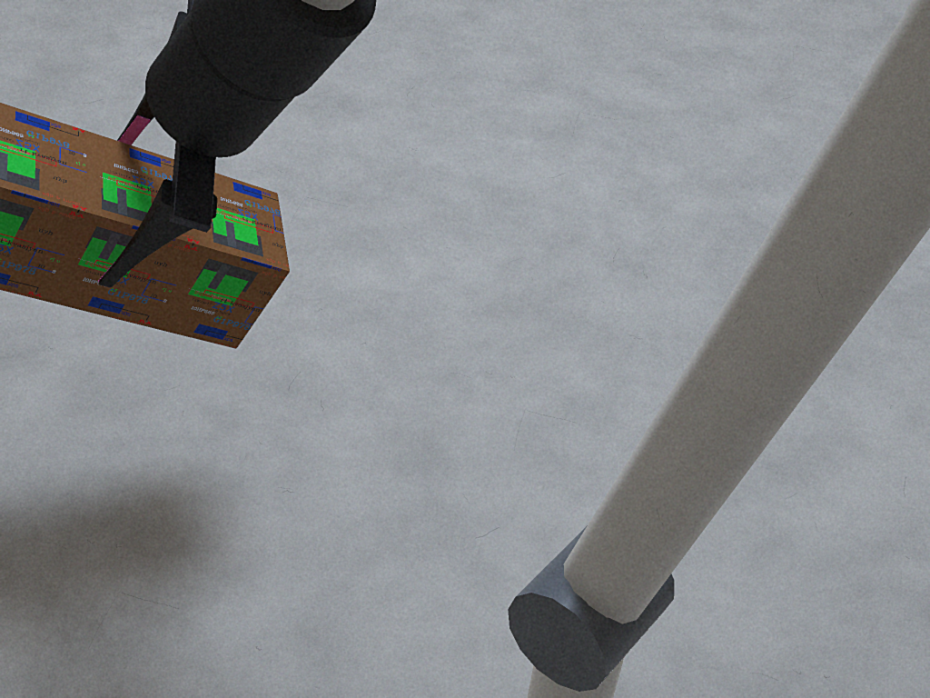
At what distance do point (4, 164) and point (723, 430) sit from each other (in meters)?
0.409

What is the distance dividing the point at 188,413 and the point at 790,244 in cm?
61.3

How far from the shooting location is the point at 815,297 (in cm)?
41.6

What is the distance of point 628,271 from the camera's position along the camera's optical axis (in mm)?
1117

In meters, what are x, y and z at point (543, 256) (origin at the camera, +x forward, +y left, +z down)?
(1.123, -0.070, -0.082)

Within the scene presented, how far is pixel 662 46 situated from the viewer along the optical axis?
4.771 ft

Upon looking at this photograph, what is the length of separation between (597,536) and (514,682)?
0.860ft

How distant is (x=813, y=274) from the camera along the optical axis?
411 mm

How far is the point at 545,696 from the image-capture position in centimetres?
63.1

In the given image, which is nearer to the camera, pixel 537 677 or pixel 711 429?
pixel 711 429

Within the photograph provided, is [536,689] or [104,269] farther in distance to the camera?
[104,269]

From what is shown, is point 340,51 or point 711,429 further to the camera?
point 340,51

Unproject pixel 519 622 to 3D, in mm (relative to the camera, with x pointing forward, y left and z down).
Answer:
(598, -26, 129)

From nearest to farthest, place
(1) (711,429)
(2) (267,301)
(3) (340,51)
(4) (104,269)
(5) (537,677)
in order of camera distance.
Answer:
(1) (711,429)
(3) (340,51)
(5) (537,677)
(4) (104,269)
(2) (267,301)

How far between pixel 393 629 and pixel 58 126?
14.42 inches

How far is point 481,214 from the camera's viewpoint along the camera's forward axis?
1165 millimetres

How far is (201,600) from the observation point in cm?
80.8

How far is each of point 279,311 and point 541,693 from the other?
488mm

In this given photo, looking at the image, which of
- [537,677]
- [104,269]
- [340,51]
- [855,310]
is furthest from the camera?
[104,269]

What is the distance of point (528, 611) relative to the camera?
589 mm

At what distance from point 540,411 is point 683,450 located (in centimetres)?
48.3

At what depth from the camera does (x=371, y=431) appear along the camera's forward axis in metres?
0.938

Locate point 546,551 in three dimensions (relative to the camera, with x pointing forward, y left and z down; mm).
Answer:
(864, -56, 138)
